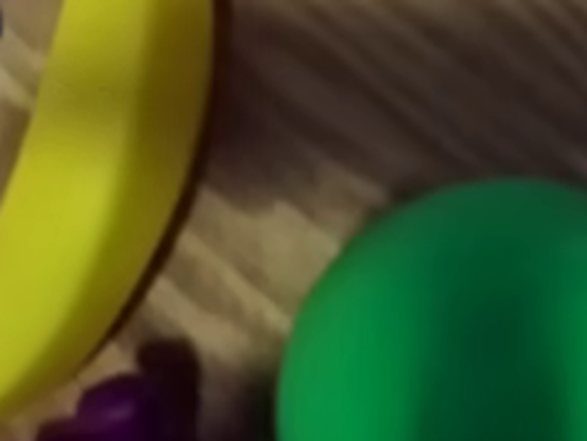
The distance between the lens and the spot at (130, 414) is one hundred eighty-eight millimetres.
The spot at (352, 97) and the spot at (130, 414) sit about seventy-nine millimetres from each other.
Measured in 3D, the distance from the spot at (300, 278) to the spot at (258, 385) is twenty-seven millimetres.
